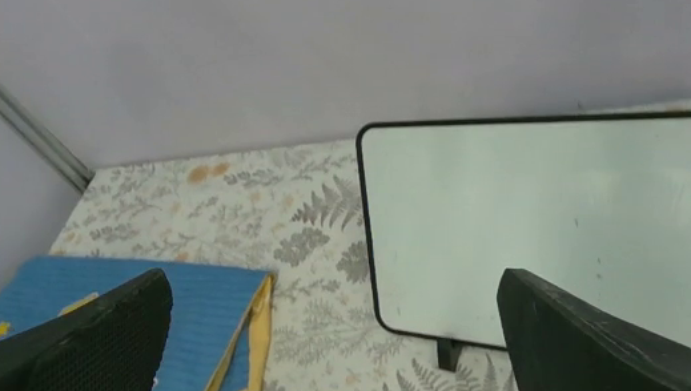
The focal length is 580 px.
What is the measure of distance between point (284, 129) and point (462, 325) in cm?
43.1

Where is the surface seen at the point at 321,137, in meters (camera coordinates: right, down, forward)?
(-0.035, -0.084, 0.845)

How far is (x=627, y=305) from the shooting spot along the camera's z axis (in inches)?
17.76

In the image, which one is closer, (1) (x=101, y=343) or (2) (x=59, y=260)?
(1) (x=101, y=343)

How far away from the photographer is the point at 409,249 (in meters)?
0.54

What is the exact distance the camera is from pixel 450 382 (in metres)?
0.54

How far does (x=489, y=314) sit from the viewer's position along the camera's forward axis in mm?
513

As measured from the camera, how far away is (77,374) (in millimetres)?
96

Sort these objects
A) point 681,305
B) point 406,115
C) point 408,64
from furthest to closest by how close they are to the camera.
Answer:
1. point 406,115
2. point 408,64
3. point 681,305

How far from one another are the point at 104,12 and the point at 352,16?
32.5 cm

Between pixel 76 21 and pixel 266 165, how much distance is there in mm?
317

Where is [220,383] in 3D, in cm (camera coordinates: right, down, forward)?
(-13.4, 20.2, 60.9)

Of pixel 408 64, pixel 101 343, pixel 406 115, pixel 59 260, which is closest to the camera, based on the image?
pixel 101 343

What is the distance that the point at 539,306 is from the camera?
12.2 cm

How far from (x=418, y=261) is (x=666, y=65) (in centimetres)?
37.1

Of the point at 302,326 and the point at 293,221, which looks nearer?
the point at 302,326

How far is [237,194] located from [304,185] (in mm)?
107

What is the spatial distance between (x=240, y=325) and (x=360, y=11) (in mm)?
381

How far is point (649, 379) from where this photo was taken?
0.08 metres

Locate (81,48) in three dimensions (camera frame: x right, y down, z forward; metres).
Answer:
(-0.365, -0.203, 0.794)

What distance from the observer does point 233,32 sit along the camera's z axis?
28.48 inches

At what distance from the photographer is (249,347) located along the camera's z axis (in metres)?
0.63

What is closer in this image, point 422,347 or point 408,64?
point 422,347
